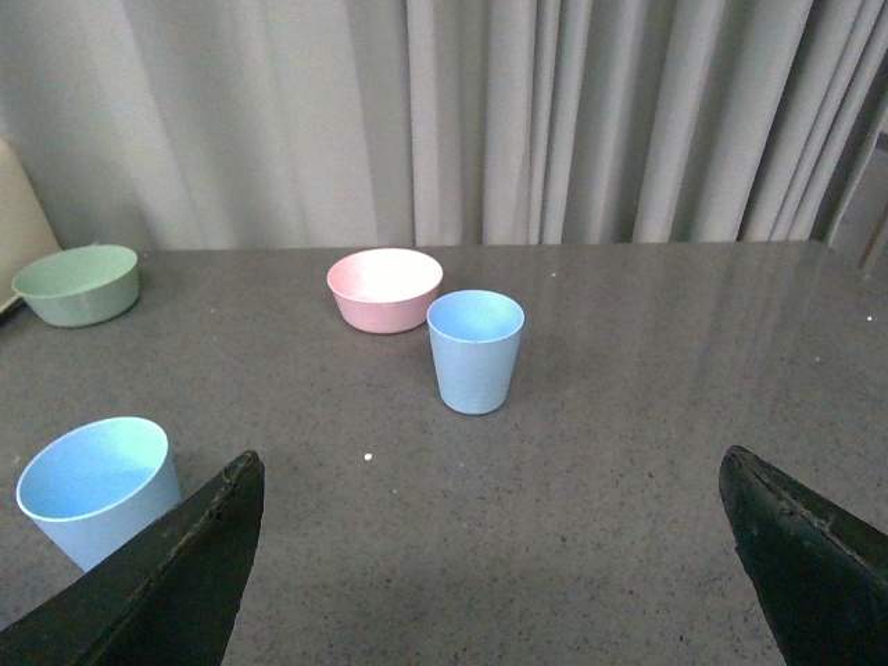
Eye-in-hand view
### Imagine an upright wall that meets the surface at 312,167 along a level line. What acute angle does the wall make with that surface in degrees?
6

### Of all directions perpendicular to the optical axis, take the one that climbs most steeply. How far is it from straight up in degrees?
33

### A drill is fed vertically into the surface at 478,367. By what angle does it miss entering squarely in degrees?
83

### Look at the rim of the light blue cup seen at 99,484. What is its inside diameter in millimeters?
71

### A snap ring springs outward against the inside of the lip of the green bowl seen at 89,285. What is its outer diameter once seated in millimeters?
112

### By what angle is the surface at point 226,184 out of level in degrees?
88

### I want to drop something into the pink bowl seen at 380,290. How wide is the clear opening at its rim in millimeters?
116

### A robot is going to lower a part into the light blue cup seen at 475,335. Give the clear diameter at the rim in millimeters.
71

